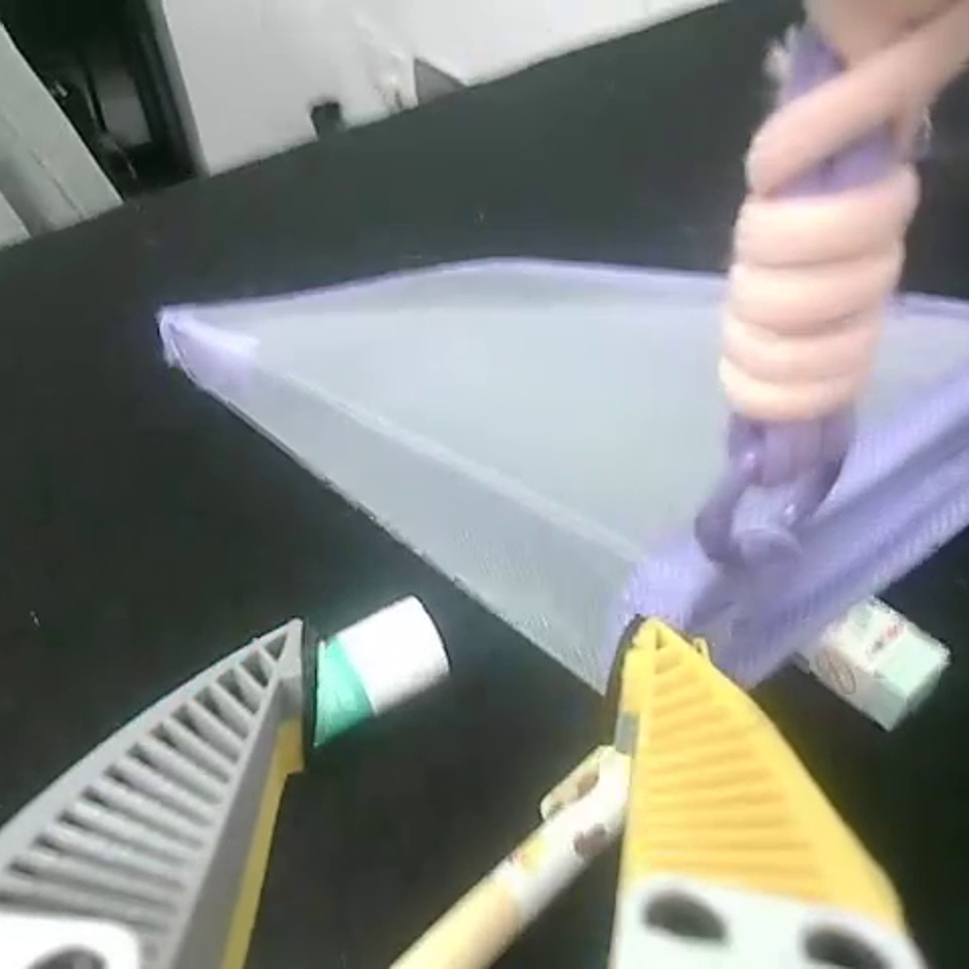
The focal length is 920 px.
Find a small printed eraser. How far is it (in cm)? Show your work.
Position in the image: (873, 657)
Edge pixels: (846, 701), (904, 618)
Size in the image = √((904 - 846)² + (701 - 618)²) = 101 px
Physical size ≈ 2.4 cm
Distance = focal length · physical size / size in the image = 920 · 2.4 / 101 = 21.9 cm
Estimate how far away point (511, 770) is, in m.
0.22
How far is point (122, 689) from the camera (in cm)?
24.8
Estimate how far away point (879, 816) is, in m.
0.20
